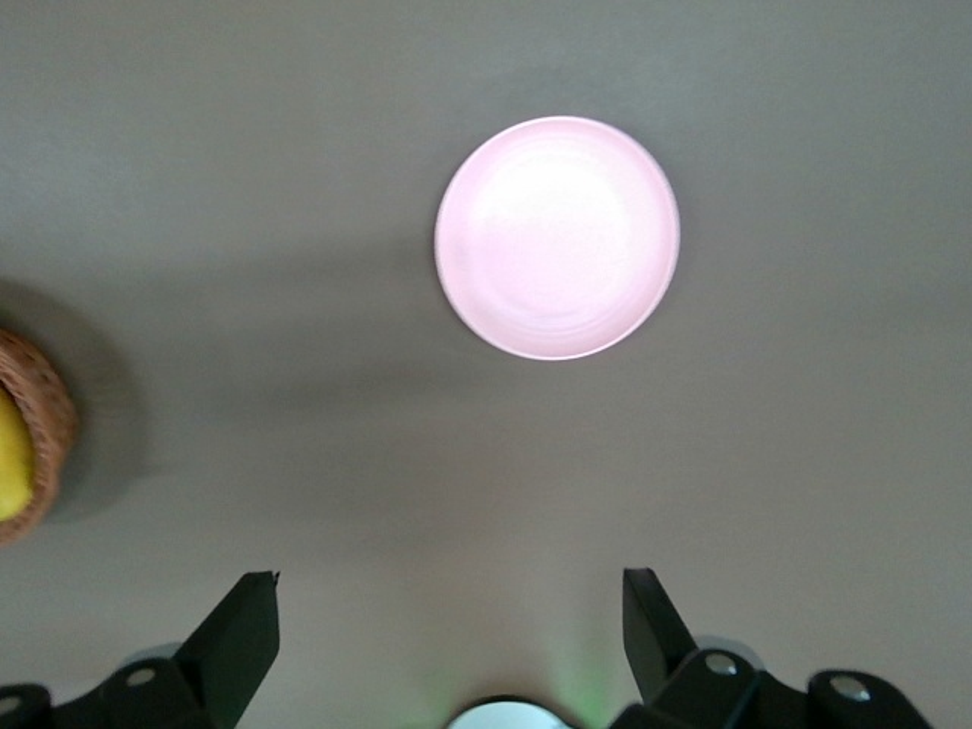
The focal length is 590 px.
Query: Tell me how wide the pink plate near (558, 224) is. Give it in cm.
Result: 20.0 centimeters
